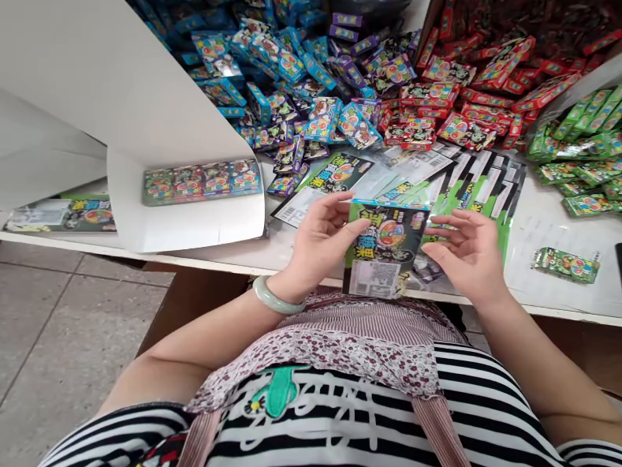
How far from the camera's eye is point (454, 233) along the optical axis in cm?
27.8

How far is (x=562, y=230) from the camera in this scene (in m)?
0.34

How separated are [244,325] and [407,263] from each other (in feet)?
0.67

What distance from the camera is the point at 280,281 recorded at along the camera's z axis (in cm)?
28.4

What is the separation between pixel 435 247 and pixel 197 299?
59.5cm

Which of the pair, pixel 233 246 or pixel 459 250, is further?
pixel 233 246

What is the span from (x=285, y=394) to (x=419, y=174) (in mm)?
364

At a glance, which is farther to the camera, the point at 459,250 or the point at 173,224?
the point at 173,224

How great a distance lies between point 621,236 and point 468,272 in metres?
0.36

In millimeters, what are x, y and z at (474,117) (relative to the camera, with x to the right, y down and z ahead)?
(251, -238, 348)

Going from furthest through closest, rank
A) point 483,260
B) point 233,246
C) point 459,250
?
point 233,246 → point 459,250 → point 483,260

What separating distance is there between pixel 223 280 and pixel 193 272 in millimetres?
79

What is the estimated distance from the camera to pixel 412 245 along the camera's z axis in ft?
0.90

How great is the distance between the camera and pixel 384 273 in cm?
31.2

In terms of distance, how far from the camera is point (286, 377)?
18.2 cm

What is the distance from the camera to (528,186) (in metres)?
0.38

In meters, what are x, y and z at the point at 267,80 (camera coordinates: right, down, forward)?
(-0.072, -0.344, 0.449)

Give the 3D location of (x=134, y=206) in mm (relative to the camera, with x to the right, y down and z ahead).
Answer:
(-270, -57, 458)

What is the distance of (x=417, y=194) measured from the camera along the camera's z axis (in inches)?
13.75

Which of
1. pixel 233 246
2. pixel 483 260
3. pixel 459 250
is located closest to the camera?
pixel 483 260

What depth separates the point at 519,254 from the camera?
353 millimetres

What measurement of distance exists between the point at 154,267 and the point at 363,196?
1.983 feet
